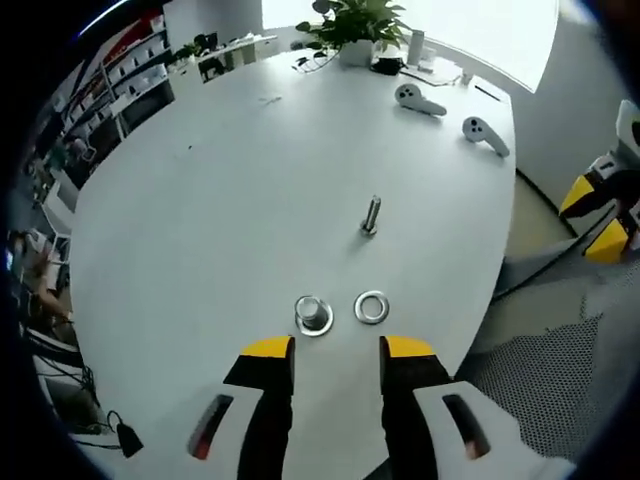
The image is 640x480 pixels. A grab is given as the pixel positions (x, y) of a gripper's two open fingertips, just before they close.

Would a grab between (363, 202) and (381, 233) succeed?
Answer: Yes

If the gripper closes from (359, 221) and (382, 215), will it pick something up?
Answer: Yes

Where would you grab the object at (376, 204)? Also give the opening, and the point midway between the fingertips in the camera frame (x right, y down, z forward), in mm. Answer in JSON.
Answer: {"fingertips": [[355, 227], [385, 209]], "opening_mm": 43, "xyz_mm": [40, -28, 225]}

